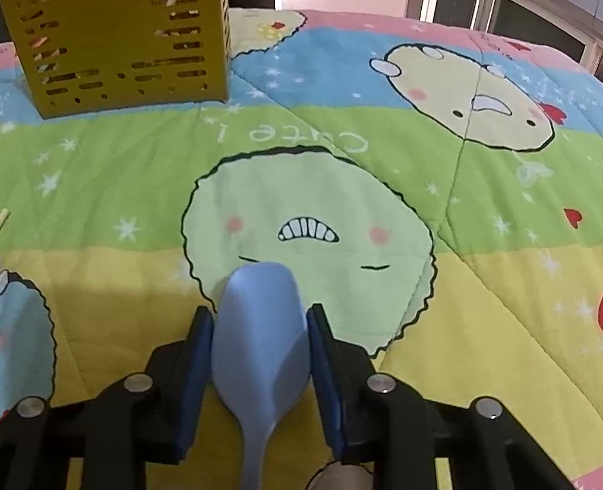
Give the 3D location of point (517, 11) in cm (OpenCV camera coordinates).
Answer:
(87.3, -86.0, 101.4)

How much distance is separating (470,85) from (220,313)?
0.264m

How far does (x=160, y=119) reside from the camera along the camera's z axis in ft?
0.701

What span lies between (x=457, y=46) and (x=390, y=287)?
0.938 ft

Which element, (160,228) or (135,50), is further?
(135,50)

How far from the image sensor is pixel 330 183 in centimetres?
18.2

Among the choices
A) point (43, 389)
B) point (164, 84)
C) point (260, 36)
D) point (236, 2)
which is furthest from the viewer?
point (236, 2)

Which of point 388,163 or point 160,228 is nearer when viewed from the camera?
point 160,228

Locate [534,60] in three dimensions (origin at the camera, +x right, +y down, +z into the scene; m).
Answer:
(0.273, -0.199, 0.315)

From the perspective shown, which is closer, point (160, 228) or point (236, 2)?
point (160, 228)

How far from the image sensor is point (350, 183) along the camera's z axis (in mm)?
183

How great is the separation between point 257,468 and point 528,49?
48.2 cm

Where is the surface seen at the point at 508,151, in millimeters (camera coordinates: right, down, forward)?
(138, -58, 207)

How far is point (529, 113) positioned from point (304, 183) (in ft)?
0.675

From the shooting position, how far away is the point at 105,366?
12.0cm

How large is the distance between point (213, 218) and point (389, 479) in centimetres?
13.5

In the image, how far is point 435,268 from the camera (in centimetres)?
15.7

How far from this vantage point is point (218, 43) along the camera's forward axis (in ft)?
0.661

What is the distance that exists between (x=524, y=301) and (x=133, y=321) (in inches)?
6.71

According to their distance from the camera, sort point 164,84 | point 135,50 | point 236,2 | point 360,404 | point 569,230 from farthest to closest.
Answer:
1. point 236,2
2. point 164,84
3. point 135,50
4. point 569,230
5. point 360,404

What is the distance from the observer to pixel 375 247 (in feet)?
0.528

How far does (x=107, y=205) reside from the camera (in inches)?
6.49

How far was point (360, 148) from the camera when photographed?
0.200 meters
